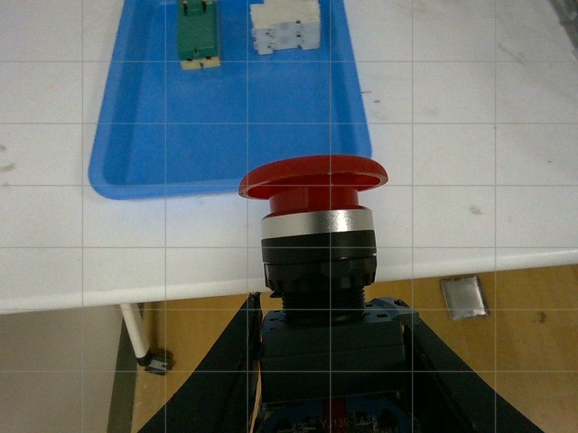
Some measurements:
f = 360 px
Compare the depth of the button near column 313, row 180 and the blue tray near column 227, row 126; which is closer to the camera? button
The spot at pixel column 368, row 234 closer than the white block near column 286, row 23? Yes.
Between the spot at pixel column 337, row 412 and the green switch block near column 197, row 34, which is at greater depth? green switch block near column 197, row 34
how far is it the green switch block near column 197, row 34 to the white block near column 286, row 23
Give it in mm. 105
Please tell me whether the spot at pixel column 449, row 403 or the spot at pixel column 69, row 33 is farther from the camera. spot at pixel column 69, row 33
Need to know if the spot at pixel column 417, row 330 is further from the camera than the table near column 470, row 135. No.
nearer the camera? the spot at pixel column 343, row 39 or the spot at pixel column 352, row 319 spot at pixel column 352, row 319
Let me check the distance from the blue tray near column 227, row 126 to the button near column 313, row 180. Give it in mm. 332
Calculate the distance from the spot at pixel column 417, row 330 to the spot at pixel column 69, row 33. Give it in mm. 559
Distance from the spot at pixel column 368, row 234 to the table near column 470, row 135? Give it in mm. 353
